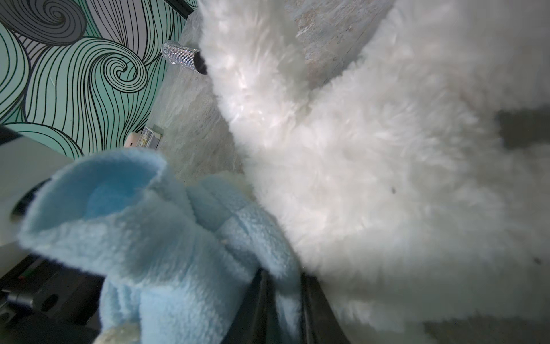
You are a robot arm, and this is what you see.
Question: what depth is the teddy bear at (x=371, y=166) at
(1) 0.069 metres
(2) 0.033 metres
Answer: (1)

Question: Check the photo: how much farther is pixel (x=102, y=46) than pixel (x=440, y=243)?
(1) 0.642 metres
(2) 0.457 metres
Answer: (2)

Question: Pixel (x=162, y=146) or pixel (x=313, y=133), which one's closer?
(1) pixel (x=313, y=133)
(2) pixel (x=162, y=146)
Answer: (1)

